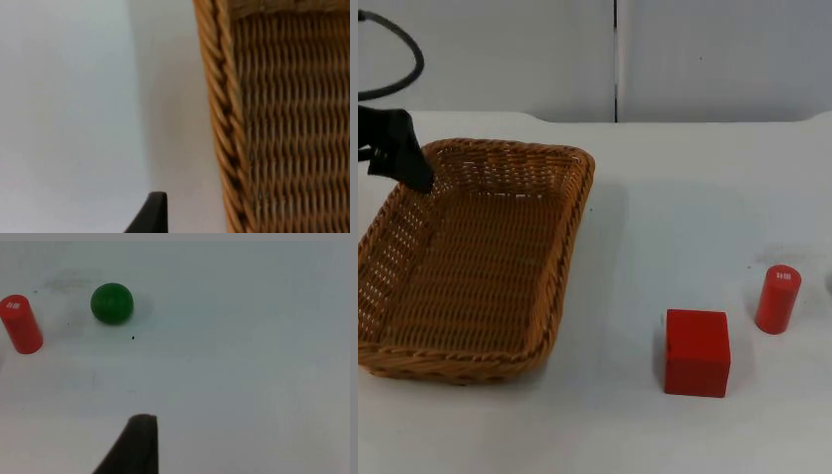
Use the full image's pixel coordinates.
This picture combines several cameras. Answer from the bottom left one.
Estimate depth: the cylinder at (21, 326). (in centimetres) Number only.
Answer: 44.1
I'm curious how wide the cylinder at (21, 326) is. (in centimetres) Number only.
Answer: 2.7
